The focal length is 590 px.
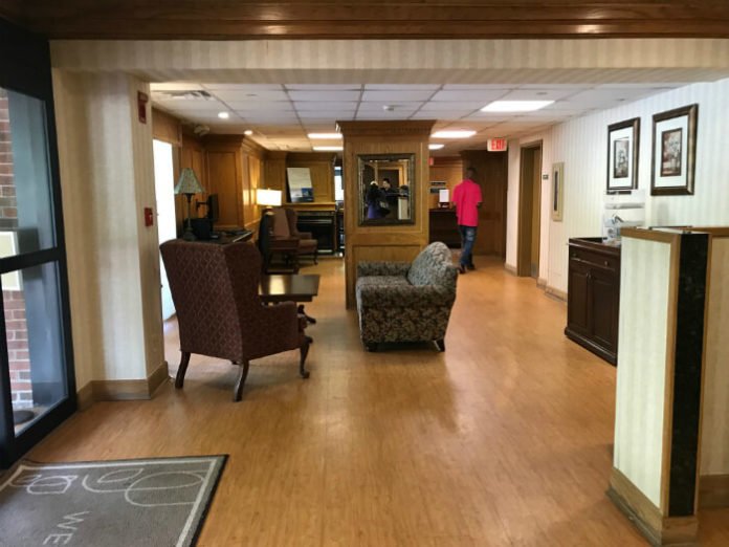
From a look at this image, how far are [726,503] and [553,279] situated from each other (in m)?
5.33

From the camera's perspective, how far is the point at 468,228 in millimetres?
9711

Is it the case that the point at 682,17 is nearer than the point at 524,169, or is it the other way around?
the point at 682,17

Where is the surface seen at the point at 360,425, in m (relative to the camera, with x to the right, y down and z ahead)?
(-0.02, 0.91, 3.52)

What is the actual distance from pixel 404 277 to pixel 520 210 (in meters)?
3.90

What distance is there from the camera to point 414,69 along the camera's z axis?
355 centimetres

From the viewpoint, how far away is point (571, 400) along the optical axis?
3.92 m

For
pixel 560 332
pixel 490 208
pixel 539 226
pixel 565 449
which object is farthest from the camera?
pixel 490 208

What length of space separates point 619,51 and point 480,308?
153 inches

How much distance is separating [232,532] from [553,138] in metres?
6.73

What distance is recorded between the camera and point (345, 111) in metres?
5.95

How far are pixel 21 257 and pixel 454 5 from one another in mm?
2748

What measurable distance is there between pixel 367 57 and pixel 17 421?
2.85 metres

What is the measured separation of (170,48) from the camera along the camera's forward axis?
3500mm

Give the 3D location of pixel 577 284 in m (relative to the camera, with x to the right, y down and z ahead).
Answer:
(1.95, 0.10, 5.36)

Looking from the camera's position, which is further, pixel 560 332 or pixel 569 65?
pixel 560 332

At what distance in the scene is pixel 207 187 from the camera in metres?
8.41

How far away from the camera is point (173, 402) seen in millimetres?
3924

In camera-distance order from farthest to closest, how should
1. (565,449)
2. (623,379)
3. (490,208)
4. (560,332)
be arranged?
(490,208) > (560,332) > (565,449) > (623,379)

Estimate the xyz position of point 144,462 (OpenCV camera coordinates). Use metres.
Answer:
(-1.15, 0.98, 3.04)

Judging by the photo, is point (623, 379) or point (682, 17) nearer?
point (623, 379)

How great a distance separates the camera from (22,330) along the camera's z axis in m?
3.25

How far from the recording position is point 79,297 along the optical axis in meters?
3.79
